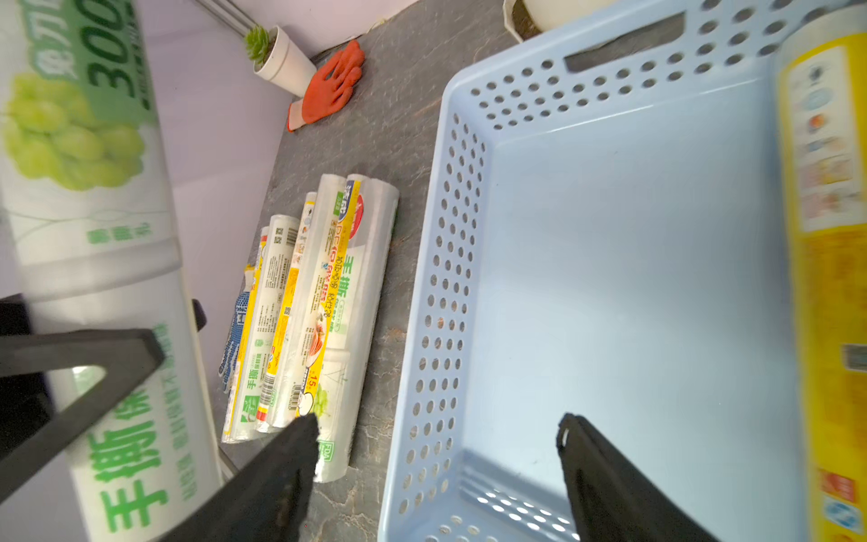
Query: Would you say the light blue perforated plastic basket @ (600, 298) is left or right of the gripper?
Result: From the hand's current position, the light blue perforated plastic basket @ (600, 298) is to the right.
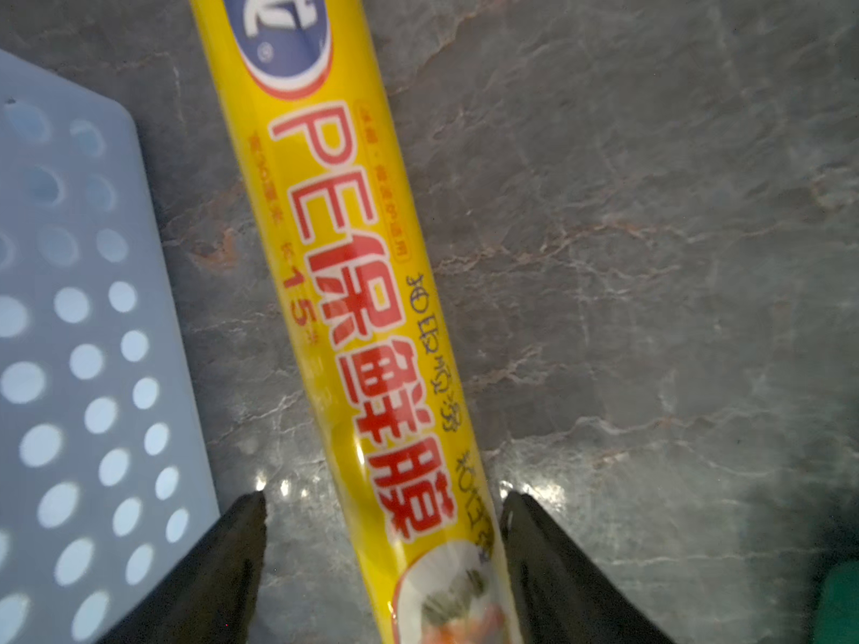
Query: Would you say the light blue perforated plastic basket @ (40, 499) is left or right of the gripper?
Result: From the hand's current position, the light blue perforated plastic basket @ (40, 499) is to the left.
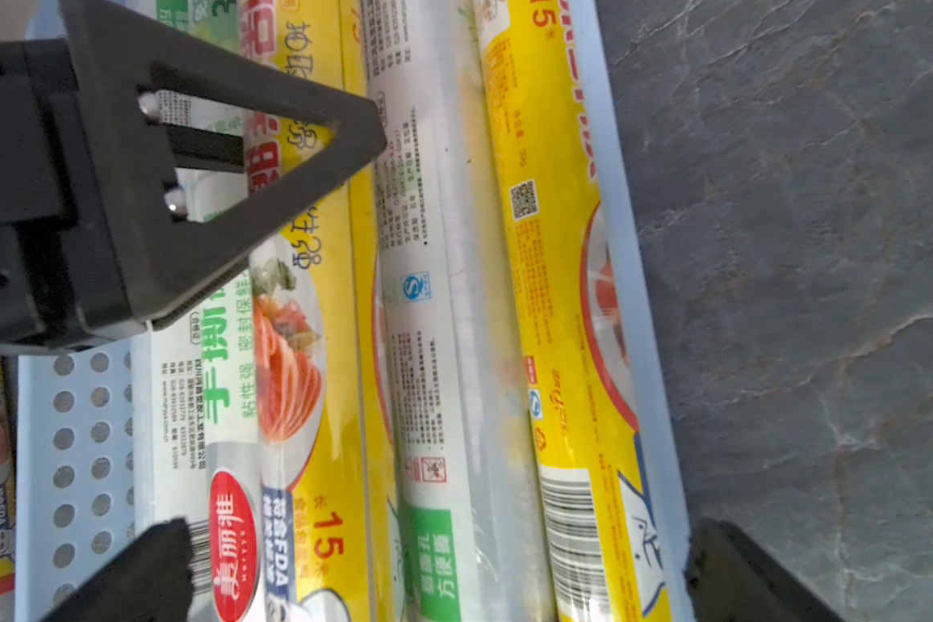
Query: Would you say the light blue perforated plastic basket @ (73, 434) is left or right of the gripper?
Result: From the hand's current position, the light blue perforated plastic basket @ (73, 434) is to the left.
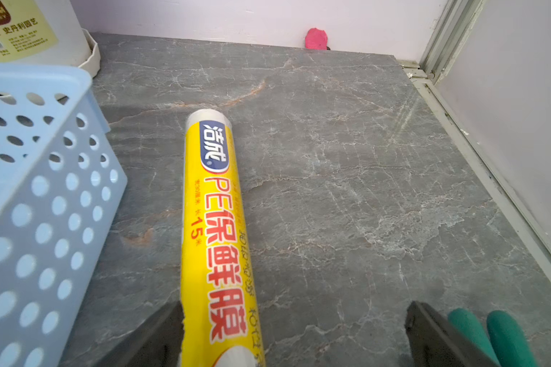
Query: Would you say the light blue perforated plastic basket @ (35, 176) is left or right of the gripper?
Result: From the hand's current position, the light blue perforated plastic basket @ (35, 176) is to the left.
